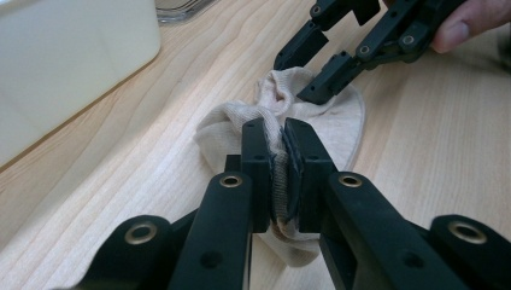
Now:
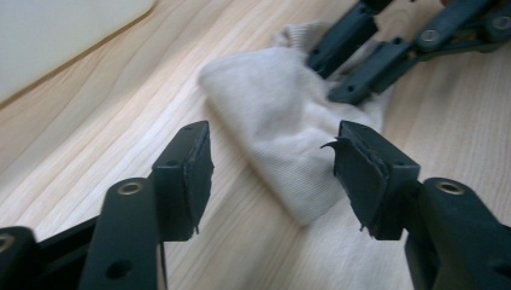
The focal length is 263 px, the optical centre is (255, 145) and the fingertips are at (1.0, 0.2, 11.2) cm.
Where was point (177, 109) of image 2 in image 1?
[184, 143]
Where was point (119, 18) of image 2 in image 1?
[130, 66]
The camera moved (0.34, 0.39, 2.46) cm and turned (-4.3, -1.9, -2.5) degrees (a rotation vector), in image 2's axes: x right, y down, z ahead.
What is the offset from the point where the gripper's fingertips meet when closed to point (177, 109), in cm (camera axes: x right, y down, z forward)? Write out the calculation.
In image 1: (184, 143)
Lens distortion: small
Without the rotation = (184, 143) rotated by (4.3, 1.9, 2.5) degrees = (194, 120)
Shift in x = 194 − 177 = 17 px
Pixels from centre = 194 − 255 = -61 px
Depth = (focal length × move right − pixels from centre × move ahead) / shift = (263 × 0.34 − (-61) × 2.46) / 17 = (89.42 − (-150.06)) / 17 = 239.48 / 17 = 14.1 cm
Right of the camera = (x − centre x) × depth / focal length = (177 − 255) × 14.1 / 263 = -4.2 cm
Down from the camera = (y − centre y) × depth / focal length = (109 − 145) × 14.1 / 263 = -1.9 cm
Offset = (right, down, depth) − fingertips = (-4.2, -1.9, 14.1) − (1.0, 0.2, 11.2) = (-5.2, -2.1, 2.9) cm
Is that point where the fingertips would close? no
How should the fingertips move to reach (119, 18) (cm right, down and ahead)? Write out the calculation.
In image 1: (130, 66)
Lens distortion: small
Without the rotation = (130, 66) rotated by (4.3, 1.9, 2.5) degrees = (141, 40)
Shift in x = 141 − 119 = 22 px
Pixels from centre = 141 − 255 = -114 px
Depth = (focal length × move right − pixels from centre × move ahead) / shift = (263 × 0.34 − (-114) × 2.46) / 22 = (89.42 − (-280.44)) / 22 = 369.86 / 22 = 16.8 cm
Right of the camera = (x − centre x) × depth / focal length = (119 − 255) × 16.8 / 263 = -8.7 cm
Down from the camera = (y − centre y) × depth / focal length = (18 − 145) × 16.8 / 263 = -8.1 cm
Offset = (right, down, depth) − fingertips = (-8.7, -8.1, 16.8) − (1.0, 0.2, 11.2) = (-9.7, -8.3, 5.6) cm
Is that point where the fingertips would close? no
